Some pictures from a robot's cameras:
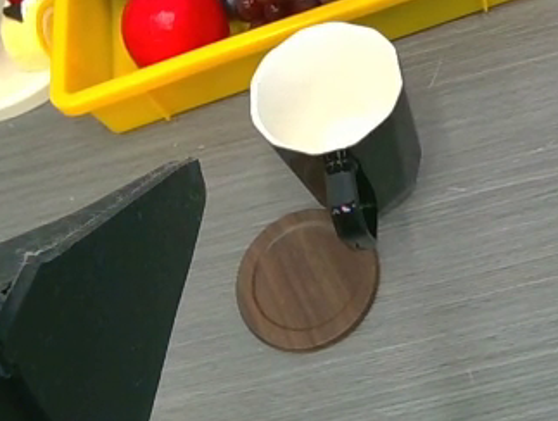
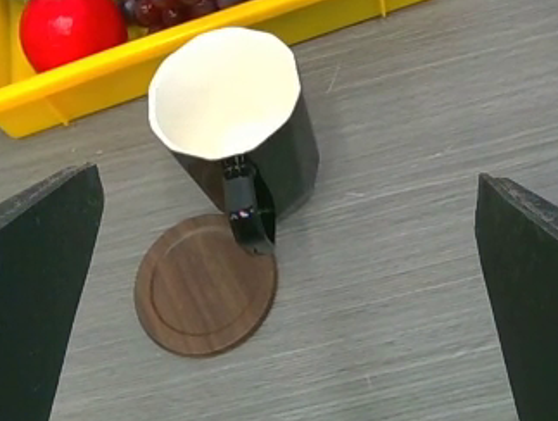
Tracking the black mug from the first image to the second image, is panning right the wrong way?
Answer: yes
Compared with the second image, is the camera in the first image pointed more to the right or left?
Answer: left
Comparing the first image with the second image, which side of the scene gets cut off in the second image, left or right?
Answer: left
